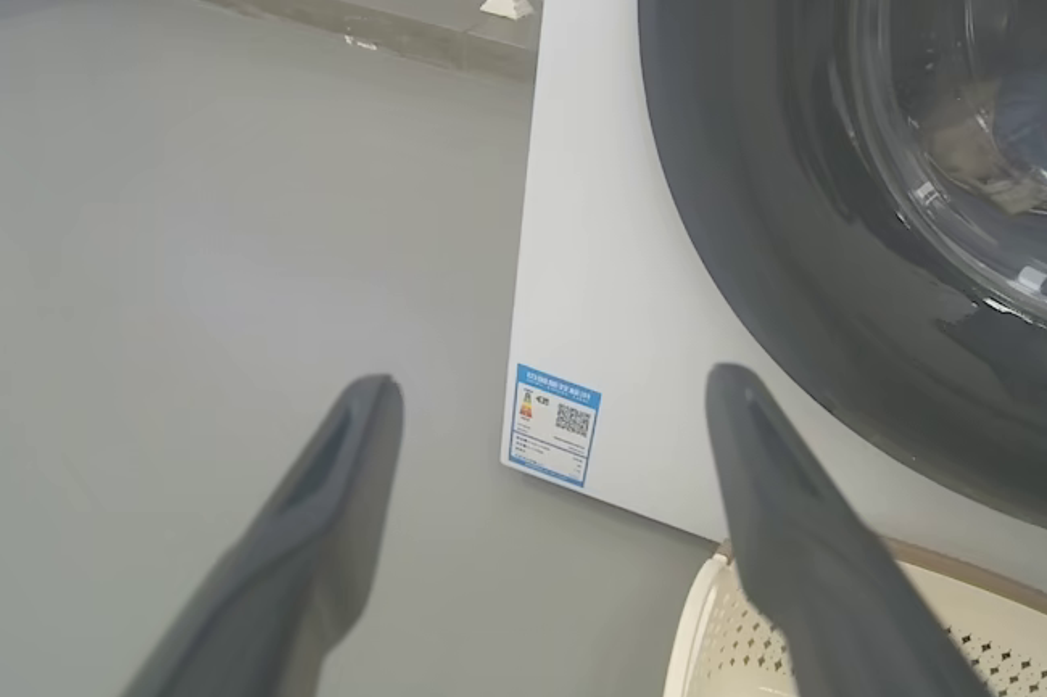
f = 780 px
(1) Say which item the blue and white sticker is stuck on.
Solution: The sticker is on the lower corner of the white washing machine's front.
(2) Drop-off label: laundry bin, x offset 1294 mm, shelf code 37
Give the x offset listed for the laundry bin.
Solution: 1294 mm
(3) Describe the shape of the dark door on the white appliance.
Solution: The dark door is round.
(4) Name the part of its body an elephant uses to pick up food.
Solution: An elephant picks up food with its trunk.
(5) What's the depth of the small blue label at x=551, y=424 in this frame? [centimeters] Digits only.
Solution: 57.8
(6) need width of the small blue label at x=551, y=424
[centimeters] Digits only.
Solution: 6.6
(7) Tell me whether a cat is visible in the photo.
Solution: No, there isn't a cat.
